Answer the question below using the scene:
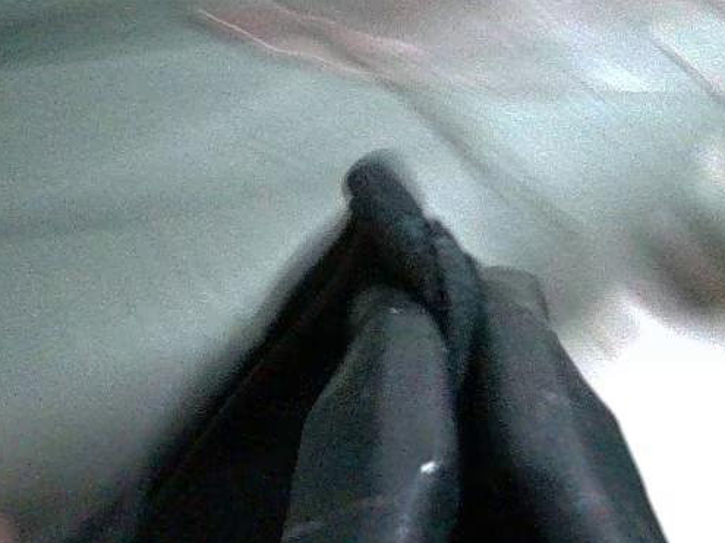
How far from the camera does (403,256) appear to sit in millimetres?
77

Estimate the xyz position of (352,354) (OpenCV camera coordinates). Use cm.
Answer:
(-0.1, 1.0, 7.0)

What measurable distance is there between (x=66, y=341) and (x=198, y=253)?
0.11 meters

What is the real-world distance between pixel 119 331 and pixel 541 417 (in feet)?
1.37

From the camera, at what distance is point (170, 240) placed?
468mm

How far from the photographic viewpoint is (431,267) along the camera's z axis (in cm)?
7.6

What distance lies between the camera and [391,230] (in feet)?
0.26

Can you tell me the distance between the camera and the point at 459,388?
0.07 m

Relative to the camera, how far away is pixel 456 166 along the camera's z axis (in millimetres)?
538

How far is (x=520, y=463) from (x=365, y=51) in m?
0.63

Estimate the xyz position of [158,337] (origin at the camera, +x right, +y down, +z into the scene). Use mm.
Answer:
(-143, 46, 432)

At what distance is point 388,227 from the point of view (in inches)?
3.15

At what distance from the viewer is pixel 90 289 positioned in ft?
1.45

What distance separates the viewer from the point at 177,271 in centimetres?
45.5

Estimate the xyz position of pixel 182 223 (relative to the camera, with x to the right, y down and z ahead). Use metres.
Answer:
(-0.141, -0.038, 0.478)
